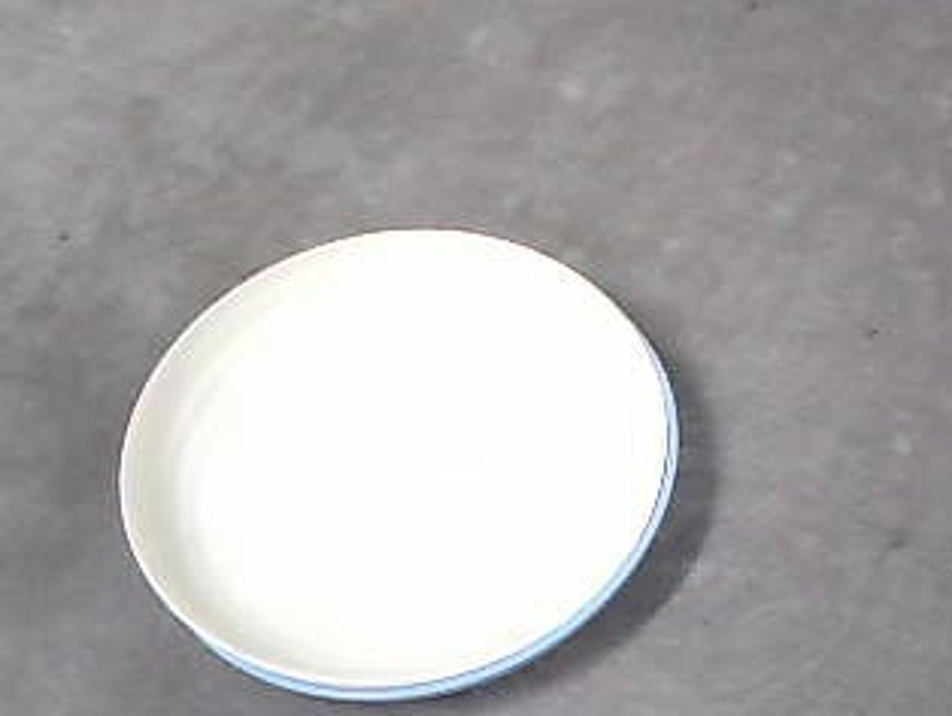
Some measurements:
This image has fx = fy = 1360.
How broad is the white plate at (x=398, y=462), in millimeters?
195 mm.
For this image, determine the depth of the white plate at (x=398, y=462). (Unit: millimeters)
518 mm.
